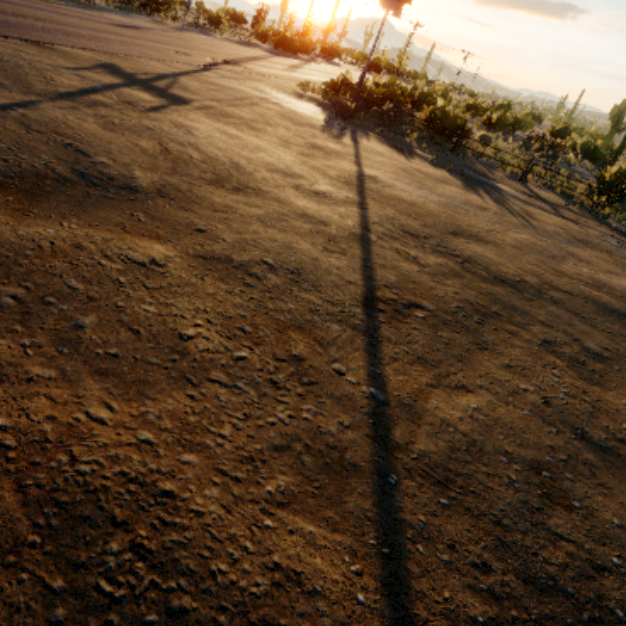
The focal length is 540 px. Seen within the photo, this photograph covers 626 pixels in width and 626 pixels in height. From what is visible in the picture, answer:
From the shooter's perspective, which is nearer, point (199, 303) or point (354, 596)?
point (354, 596)

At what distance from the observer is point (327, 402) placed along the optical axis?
13.9ft

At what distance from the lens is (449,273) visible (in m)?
7.85

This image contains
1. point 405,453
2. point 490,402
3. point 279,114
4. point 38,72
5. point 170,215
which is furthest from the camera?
point 279,114

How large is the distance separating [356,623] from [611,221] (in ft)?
61.5

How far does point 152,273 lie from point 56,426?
2162 mm

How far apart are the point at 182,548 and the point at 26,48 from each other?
39.5 ft

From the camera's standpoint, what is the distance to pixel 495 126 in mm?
38478

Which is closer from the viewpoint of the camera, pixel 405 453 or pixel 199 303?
pixel 405 453

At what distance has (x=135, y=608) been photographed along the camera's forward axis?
2294mm

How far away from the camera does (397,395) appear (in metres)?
4.65

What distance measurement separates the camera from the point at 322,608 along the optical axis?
2.69 m

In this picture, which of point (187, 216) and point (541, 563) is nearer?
point (541, 563)

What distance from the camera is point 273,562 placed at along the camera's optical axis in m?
2.78

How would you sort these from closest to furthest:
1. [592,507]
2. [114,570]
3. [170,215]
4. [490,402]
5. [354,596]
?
[114,570] → [354,596] → [592,507] → [490,402] → [170,215]

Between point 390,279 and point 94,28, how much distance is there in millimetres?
16273

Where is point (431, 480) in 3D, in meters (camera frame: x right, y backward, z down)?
(0.77, -3.89, 1.13)

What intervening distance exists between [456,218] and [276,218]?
4.62 m

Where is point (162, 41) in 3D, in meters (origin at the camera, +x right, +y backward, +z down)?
(-6.00, -20.57, -10.75)

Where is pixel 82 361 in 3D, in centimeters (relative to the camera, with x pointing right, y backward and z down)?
(-157, -351, 33)

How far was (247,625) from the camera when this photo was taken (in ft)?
8.07

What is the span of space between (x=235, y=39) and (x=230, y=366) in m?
41.1

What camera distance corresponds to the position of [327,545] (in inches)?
120
